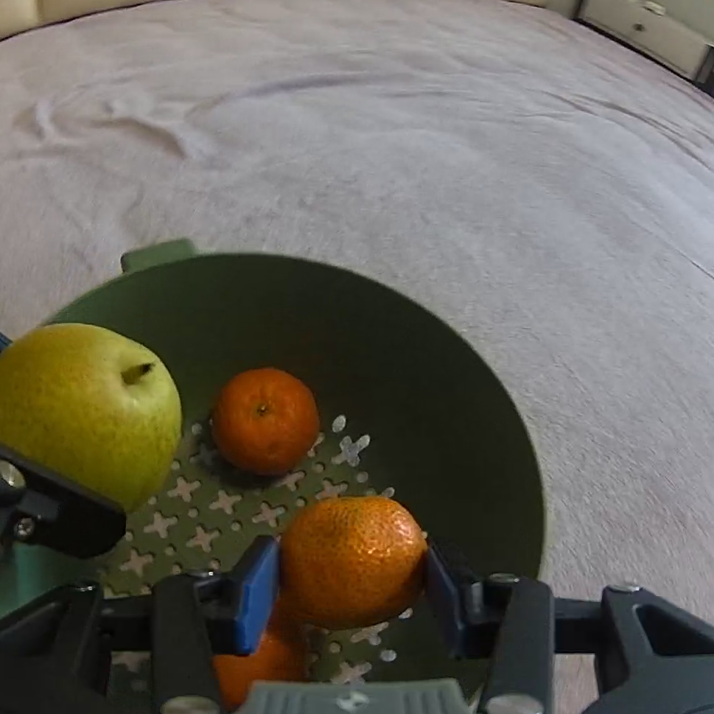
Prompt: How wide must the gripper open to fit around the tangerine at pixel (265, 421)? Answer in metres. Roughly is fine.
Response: 0.05 m

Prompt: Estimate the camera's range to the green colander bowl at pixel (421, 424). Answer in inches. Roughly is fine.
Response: It's 9 in away.

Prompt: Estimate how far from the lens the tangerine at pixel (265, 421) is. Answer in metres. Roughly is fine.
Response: The camera is 0.23 m from the tangerine at pixel (265, 421).

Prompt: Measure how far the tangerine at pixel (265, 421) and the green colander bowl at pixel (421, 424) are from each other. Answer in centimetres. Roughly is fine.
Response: I'd say 7 cm.

